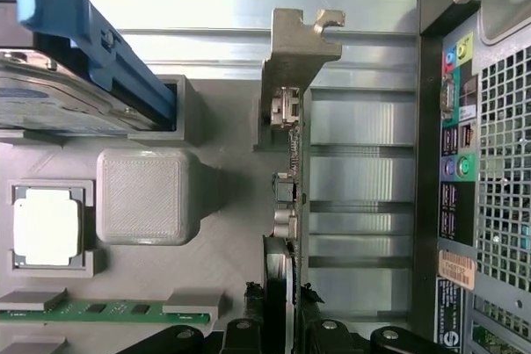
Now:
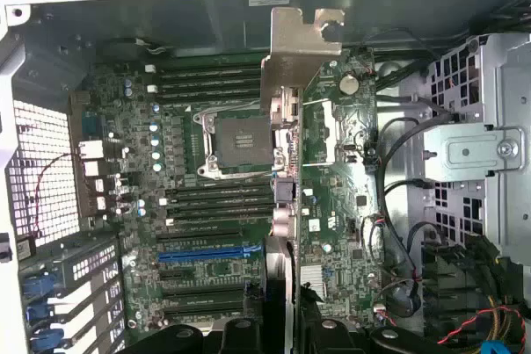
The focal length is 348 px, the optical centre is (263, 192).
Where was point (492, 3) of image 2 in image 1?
out of view
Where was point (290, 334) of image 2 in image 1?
moved
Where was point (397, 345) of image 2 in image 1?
on the gripper
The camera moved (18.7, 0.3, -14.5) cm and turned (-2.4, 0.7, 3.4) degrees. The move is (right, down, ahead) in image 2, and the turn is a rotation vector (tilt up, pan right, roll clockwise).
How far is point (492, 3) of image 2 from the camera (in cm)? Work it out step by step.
Same point in image 1: out of view, so can't triangulate
Depth by eye ≈ 25.4 cm
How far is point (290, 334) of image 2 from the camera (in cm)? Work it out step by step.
Same point in image 1: it moved, so can't triangulate
Depth by eye ≈ 13.2 cm
